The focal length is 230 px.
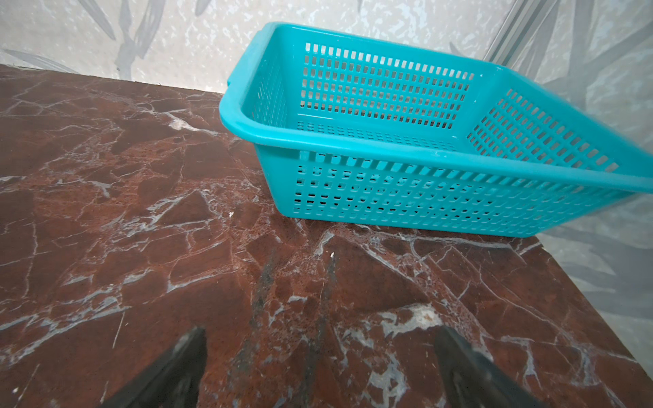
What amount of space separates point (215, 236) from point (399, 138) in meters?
0.295

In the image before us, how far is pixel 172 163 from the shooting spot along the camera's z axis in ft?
0.830

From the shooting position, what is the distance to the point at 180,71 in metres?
0.383

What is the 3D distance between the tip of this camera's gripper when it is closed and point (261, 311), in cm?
8.6

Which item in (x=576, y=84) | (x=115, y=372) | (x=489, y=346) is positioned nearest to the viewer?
(x=115, y=372)

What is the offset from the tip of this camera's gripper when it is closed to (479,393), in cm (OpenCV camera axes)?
(4.9, 0.3, -2.5)

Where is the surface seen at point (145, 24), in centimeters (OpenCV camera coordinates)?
(-25.7, -25.1, 34.1)

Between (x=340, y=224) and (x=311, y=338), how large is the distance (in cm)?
10.3

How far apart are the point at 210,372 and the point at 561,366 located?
25.5 cm

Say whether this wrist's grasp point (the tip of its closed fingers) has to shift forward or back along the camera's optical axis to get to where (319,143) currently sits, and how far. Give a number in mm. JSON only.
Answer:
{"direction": "forward", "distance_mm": 36}

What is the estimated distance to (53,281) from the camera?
0.521 feet

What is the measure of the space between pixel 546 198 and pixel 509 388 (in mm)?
184

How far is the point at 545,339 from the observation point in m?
0.187

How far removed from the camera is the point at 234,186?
9.60 inches

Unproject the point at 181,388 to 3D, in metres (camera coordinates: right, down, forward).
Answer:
(-0.047, 0.060, 0.080)

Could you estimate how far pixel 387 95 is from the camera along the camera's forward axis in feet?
1.134

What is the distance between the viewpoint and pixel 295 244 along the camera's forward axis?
0.686ft

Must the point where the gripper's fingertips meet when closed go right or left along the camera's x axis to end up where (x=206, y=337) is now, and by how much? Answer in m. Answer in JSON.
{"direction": "left", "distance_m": 0.072}

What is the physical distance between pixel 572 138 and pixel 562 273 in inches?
5.10

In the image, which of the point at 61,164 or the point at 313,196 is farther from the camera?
the point at 61,164

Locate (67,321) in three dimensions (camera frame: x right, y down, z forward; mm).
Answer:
(-159, 69, 145)

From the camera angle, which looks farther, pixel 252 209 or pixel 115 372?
pixel 252 209

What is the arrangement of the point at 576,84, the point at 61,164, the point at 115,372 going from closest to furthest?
the point at 115,372 < the point at 61,164 < the point at 576,84

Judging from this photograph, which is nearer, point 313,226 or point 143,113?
point 313,226

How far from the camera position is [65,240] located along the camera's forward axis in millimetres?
178

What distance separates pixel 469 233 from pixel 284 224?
0.193 meters

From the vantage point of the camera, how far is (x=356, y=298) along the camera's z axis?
18.5 cm
